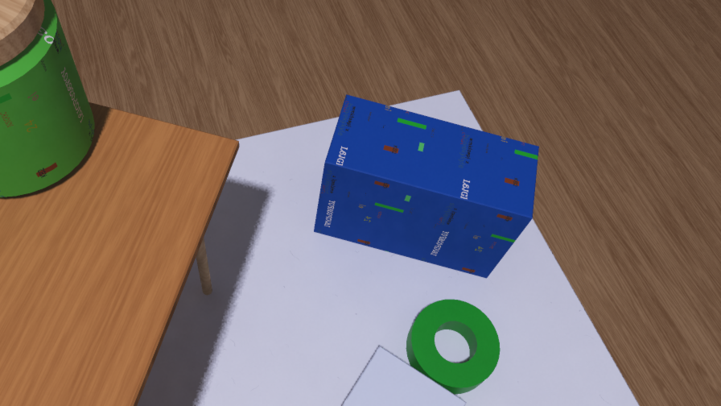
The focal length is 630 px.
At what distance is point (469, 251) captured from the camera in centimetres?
48.3

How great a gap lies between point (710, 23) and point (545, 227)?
96.1 centimetres

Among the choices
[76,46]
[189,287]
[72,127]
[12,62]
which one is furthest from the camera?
[76,46]

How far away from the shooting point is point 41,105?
274 millimetres

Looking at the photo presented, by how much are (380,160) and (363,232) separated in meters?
0.082

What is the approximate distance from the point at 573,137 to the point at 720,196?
0.378 meters

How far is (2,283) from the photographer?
11.41 inches

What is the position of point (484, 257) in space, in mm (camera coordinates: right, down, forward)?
(96, 42, 485)

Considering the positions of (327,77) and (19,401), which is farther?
(327,77)

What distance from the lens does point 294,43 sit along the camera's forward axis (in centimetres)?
159.0

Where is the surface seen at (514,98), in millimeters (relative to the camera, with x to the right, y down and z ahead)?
(391, -265, 1599)

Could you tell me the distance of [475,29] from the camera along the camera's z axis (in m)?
1.709

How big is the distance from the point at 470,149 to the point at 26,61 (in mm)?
288

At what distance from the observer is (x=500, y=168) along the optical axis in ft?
1.455

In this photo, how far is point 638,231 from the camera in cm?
144.4

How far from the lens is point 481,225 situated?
0.449 m

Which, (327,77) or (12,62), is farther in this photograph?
(327,77)
